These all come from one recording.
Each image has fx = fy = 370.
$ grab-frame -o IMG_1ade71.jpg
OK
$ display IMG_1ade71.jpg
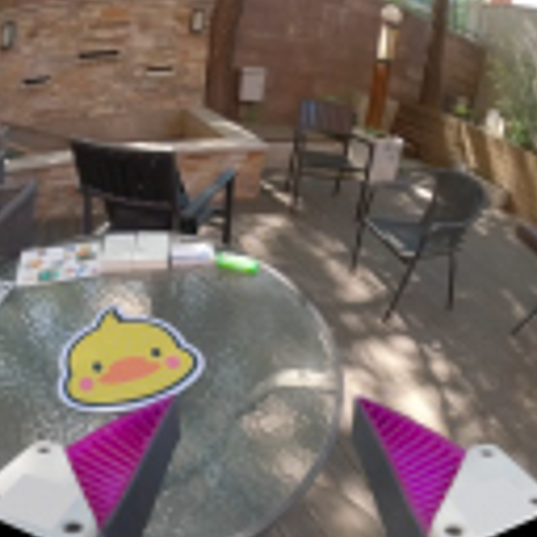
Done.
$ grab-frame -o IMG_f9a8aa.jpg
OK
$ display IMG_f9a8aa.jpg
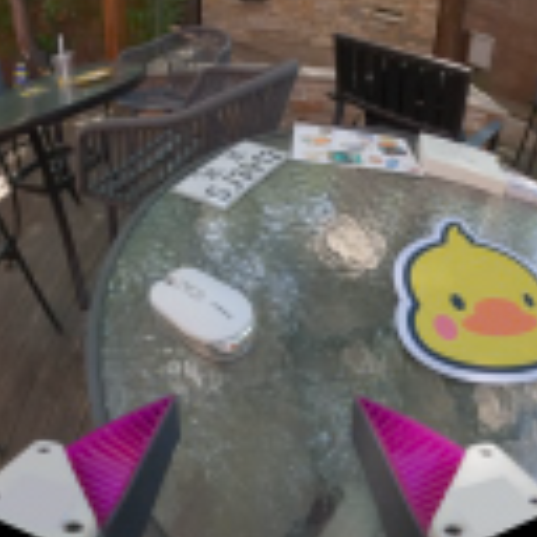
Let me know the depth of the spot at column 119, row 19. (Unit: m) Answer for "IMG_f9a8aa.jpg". The depth is 2.56 m.
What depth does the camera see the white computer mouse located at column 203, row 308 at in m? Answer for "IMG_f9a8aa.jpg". 0.29 m from the camera.
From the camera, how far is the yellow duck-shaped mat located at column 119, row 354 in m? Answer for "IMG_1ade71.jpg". It's 0.57 m away.
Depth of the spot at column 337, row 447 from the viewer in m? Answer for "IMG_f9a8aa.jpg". About 0.23 m.
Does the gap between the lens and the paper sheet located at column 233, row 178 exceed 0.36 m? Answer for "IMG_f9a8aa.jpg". yes
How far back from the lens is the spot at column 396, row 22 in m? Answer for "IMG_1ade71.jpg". Around 3.38 m.
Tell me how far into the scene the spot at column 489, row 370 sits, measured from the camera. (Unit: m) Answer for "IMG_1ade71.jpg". Maybe 1.64 m.
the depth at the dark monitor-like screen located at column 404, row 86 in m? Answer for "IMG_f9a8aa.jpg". The dark monitor-like screen located at column 404, row 86 sits about 0.96 m away.
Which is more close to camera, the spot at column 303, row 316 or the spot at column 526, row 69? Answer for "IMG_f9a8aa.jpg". The closer one is the spot at column 303, row 316.
